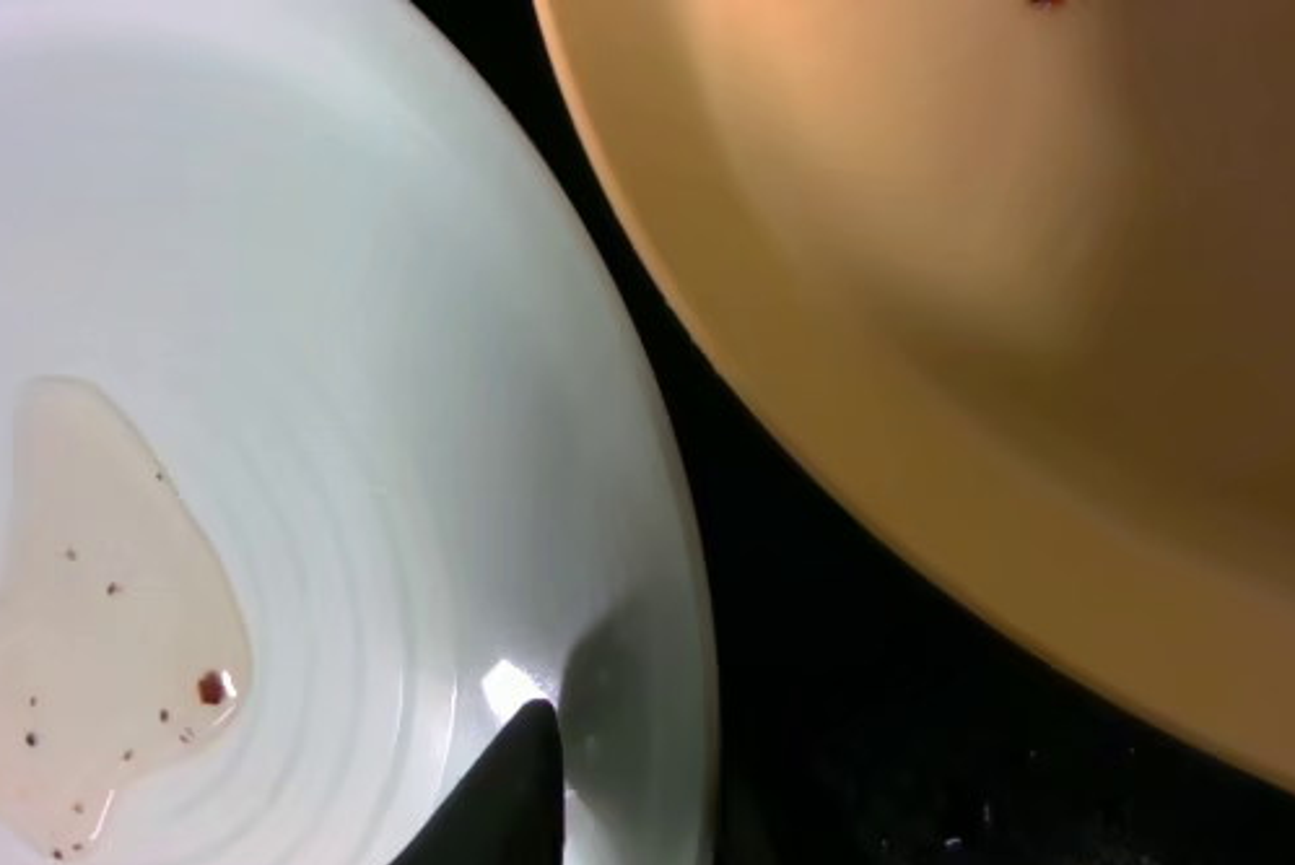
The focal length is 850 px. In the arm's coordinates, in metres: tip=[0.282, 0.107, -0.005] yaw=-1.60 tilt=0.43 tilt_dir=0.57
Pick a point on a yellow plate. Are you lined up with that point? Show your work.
Yellow plate: at (1052, 310)
Spot straight below the gripper: (626, 773)
Gap right in the picture ≈ 0.042 m
Gap up in the picture ≈ 0.050 m
Picture right, in the arm's axes = (cos(yaw), sin(yaw)) = (cos(-1.60), sin(-1.60)) = (-0.029, -1.000)
Picture up, in the arm's axes = (-sin(yaw), cos(yaw)) = (1.000, -0.029)
Move = gap right × picture right + gap up × picture up = 0.042 × (-0.029, -1.000) + 0.050 × (1.000, -0.029) = (0.049, -0.043) m
Goal = tip + move = (0.282, 0.107) + (0.049, -0.043) = (0.331, 0.064) m
Distance to move = √(0.049² + (-0.043)²) = 0.065 m
Lined up (within 0.02 m)? 0.065 ≥ 0.02, so no
